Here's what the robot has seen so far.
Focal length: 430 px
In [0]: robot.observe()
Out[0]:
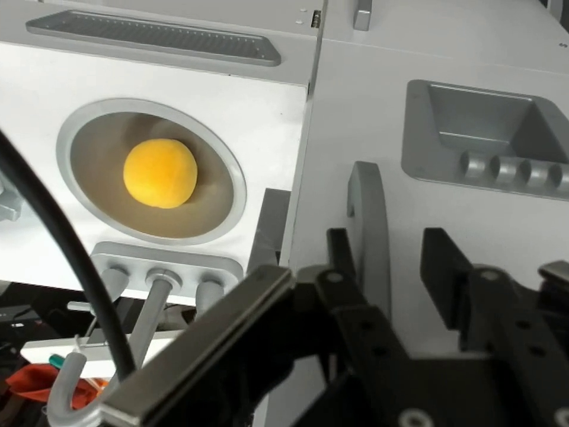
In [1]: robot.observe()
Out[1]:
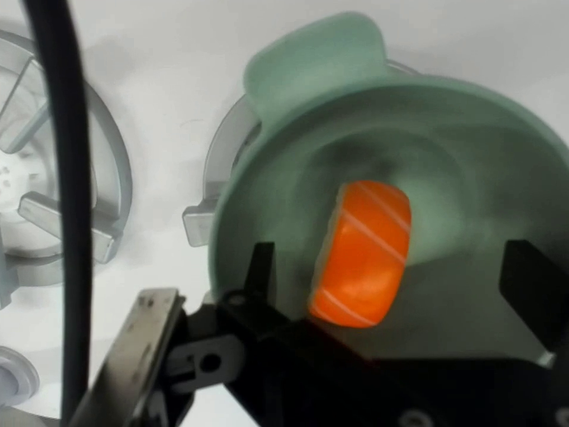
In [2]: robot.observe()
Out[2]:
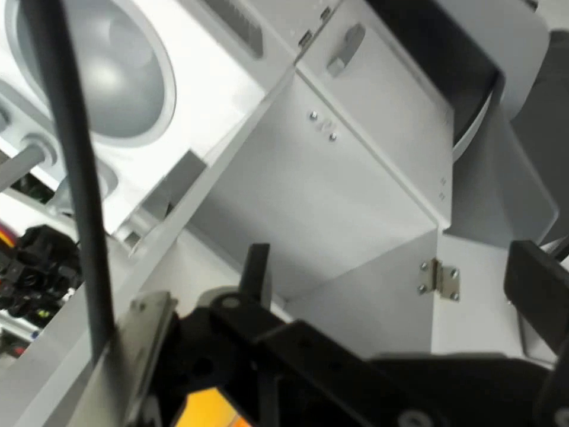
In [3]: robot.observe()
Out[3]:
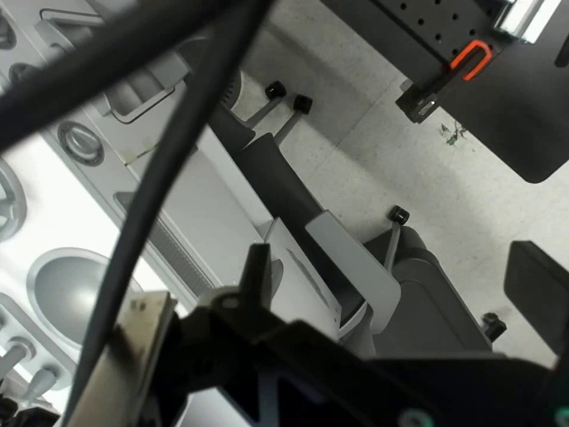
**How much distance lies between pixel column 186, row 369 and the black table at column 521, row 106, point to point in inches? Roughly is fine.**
20

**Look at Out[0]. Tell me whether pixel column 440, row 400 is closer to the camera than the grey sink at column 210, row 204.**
yes

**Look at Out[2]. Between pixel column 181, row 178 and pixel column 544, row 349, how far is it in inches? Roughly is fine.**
15

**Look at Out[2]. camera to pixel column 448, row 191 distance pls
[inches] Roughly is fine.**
21

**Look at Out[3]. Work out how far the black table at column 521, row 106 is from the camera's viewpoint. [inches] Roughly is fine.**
20

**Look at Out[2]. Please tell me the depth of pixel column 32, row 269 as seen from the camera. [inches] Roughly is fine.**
39

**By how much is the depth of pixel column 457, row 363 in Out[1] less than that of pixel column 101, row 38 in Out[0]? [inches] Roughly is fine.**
9

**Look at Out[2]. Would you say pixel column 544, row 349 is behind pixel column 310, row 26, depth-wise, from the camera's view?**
no

